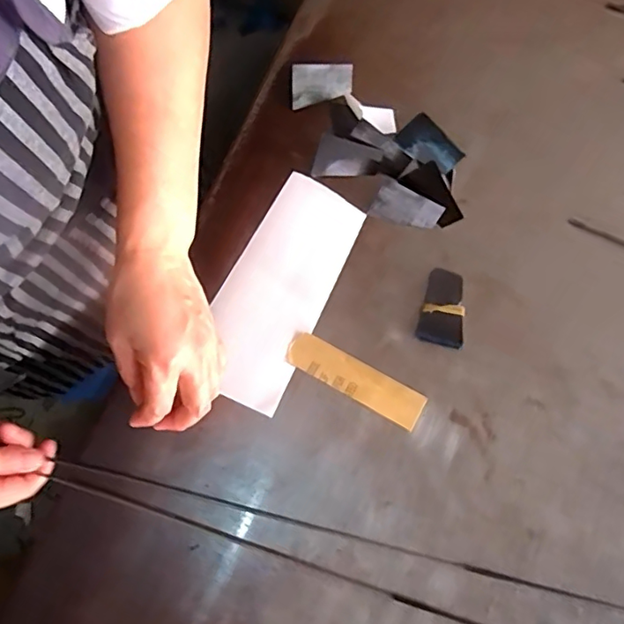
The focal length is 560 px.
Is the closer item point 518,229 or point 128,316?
point 128,316

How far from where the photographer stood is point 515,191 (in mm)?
532

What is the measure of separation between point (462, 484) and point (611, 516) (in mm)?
125

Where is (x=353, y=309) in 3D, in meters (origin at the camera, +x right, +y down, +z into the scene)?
(0.038, -0.002, 0.500)

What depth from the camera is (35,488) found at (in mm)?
453

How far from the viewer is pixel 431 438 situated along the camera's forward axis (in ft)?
1.560

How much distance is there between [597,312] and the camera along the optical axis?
0.496 meters

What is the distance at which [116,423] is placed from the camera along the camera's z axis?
1.521ft

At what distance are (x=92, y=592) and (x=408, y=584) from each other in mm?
253

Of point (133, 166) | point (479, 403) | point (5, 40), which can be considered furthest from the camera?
point (479, 403)

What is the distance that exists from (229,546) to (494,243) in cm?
35.2

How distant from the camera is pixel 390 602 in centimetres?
44.2

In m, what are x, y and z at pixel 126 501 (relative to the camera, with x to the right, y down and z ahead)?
(-0.152, 0.156, 0.457)

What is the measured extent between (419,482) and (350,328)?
142 millimetres

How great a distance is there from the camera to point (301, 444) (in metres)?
0.472

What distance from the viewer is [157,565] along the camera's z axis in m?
0.452

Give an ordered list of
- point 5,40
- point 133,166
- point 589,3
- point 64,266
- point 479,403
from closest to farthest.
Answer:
point 5,40 → point 133,166 → point 64,266 → point 479,403 → point 589,3

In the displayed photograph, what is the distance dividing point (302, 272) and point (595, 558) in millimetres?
341

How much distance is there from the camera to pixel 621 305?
19.66 inches

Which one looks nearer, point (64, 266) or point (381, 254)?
point (64, 266)

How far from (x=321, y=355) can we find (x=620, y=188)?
328mm

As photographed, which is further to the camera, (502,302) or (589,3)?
(589,3)

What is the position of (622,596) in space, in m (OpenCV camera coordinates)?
(0.249, 0.228, 0.446)
